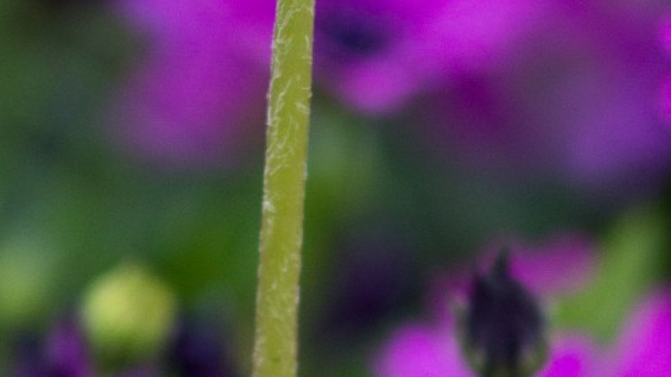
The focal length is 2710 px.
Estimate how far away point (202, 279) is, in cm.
36.6
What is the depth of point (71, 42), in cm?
44.3
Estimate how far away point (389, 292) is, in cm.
42.6
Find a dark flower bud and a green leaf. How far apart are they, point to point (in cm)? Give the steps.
Dark flower bud: pixel (502, 330), depth ≈ 26.8 cm
Green leaf: pixel (617, 277), depth ≈ 34.8 cm
Offset in the image plane ≈ 2.0 cm
Depth offset = 34.8 - 26.8 = 8.0 cm
Distance = sqrt(offset in the image plane^2 + depth offset^2) = sqrt(2.0^2 + 8.0^2) = 8.2 cm
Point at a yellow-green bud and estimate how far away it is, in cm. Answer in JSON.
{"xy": [127, 316], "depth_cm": 29.5}
